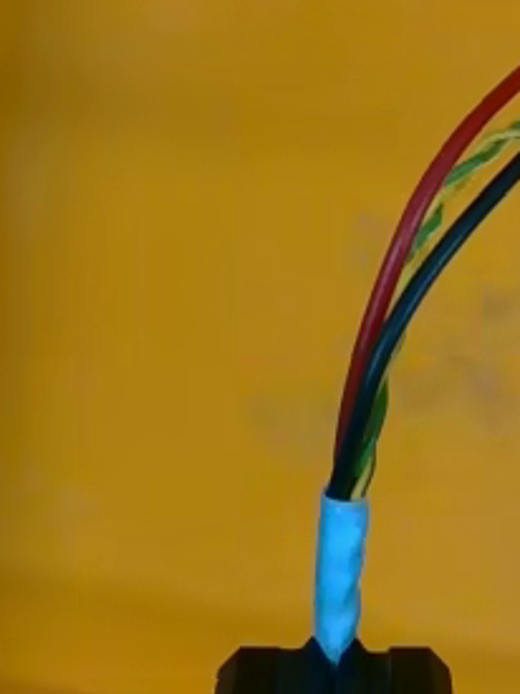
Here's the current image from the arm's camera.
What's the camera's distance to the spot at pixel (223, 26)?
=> around 10 in
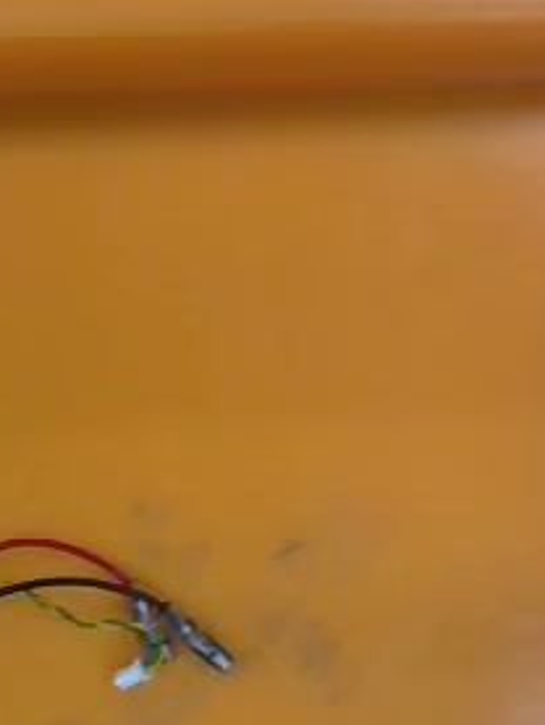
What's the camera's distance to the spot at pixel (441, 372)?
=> around 10 in
